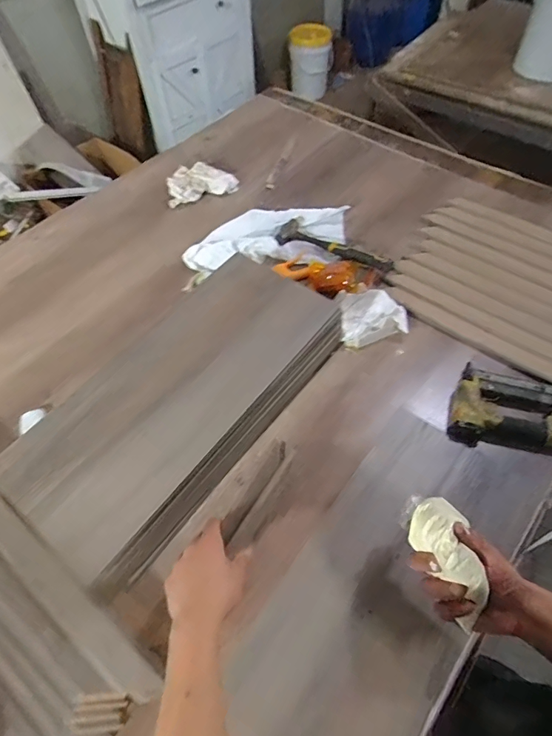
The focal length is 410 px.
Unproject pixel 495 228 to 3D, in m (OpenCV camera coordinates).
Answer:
(0.498, -0.316, 0.931)

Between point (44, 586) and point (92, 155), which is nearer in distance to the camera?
point (44, 586)

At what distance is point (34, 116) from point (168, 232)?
4.535ft

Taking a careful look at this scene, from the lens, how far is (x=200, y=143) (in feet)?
3.898

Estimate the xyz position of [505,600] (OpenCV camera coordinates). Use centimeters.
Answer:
(24.5, 24.8, 43.7)

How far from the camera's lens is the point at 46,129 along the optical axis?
189.7 cm

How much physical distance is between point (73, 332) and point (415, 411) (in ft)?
2.325

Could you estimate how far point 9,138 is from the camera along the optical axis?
5.926 feet

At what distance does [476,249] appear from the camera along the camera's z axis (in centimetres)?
91.2

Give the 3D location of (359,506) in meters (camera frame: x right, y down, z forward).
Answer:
(0.134, 0.221, 0.654)

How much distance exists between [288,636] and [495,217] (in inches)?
37.34

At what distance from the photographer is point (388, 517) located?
643mm

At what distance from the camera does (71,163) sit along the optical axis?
200.7 centimetres

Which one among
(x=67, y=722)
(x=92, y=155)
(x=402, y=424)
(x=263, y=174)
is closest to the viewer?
(x=67, y=722)

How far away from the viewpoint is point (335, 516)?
652 mm

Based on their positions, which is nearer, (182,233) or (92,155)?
(182,233)

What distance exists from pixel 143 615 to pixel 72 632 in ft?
0.295

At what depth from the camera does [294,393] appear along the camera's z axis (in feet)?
2.325

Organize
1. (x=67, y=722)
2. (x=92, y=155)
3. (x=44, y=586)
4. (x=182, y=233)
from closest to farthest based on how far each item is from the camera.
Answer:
(x=67, y=722) → (x=44, y=586) → (x=182, y=233) → (x=92, y=155)

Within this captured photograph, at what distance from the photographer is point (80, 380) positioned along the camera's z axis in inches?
32.07

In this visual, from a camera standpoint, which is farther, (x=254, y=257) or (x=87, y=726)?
(x=254, y=257)

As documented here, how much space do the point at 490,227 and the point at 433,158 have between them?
29.5 cm

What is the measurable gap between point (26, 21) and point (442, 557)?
95.45 inches
